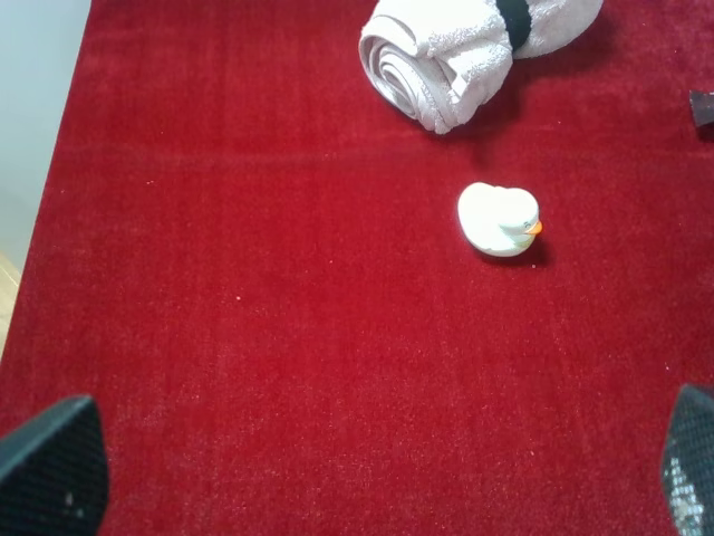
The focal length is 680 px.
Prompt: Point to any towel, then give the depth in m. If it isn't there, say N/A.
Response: (441, 57), 0.412 meters

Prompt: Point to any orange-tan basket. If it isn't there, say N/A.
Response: N/A

